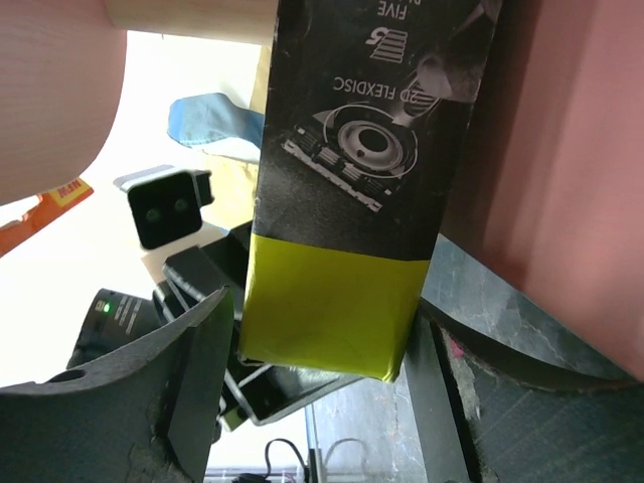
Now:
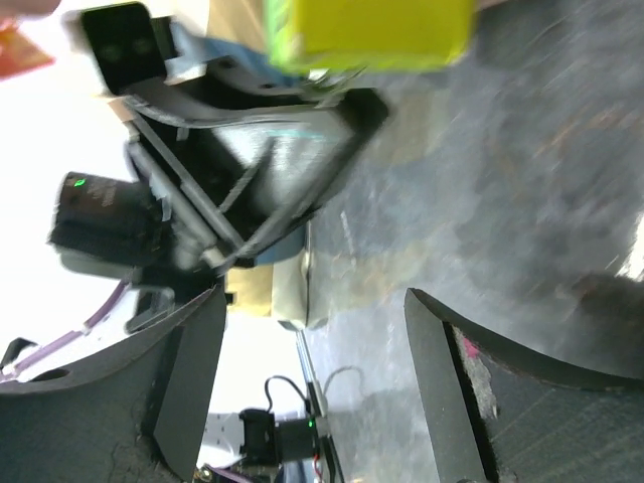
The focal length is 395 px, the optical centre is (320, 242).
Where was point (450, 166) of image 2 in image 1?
hidden
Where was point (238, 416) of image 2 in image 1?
[233, 481]
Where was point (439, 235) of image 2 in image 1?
hidden
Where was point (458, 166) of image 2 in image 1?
hidden
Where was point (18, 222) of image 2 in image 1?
[52, 250]
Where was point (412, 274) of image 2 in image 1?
hidden
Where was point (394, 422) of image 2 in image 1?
out of view
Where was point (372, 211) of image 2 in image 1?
hidden
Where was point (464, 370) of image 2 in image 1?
on the gripper
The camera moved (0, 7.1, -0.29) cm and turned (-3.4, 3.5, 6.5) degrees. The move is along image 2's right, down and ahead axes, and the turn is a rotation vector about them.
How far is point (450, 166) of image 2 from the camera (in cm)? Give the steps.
Same point in image 1: hidden, so can't triangulate
Estimated depth: about 18.7 cm
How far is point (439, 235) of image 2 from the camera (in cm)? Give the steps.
Same point in image 1: hidden, so can't triangulate
Estimated depth: about 20.3 cm
